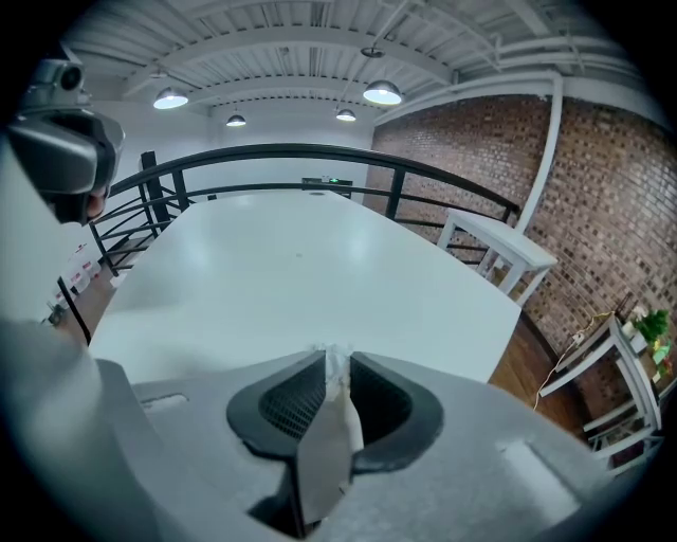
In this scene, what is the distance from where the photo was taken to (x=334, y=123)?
402.1 centimetres

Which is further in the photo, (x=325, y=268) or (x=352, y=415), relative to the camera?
(x=325, y=268)

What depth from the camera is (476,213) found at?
1143 millimetres

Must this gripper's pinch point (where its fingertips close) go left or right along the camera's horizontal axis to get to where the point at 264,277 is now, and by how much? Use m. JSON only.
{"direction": "left", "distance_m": 0.086}

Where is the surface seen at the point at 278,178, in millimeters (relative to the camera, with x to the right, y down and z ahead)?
(-2057, -3228, 4804)

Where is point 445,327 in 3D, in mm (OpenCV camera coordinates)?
(118, 60, 154)

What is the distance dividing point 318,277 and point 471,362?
0.636ft

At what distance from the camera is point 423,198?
1021mm

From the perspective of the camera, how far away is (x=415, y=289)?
0.20m

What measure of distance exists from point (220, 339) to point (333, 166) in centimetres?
611.0

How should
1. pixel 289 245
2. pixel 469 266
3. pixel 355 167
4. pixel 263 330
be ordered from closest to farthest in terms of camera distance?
pixel 263 330 < pixel 289 245 < pixel 469 266 < pixel 355 167

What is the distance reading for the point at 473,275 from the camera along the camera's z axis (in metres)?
0.25

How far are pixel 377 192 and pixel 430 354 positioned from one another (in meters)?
1.04

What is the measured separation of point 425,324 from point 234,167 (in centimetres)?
643.2

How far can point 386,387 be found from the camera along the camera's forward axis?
2.55 inches

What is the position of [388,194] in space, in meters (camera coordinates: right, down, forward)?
(0.326, -0.523, 0.975)

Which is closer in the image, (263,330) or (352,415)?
(352,415)

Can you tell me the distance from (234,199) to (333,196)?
15.41 inches

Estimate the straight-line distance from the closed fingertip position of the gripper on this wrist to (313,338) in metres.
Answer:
0.03

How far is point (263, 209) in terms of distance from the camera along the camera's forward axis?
422 mm

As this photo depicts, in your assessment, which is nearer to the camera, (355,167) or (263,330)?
(263,330)

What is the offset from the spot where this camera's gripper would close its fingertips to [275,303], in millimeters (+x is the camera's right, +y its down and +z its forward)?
(-60, -22, 55)

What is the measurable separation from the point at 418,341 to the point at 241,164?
636.2 centimetres

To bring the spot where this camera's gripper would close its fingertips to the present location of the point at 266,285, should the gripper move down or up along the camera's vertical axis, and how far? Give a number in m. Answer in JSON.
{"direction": "up", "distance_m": 0.039}

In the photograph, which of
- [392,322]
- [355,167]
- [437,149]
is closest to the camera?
[392,322]

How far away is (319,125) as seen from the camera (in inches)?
157.53

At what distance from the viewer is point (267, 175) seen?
182.07 inches
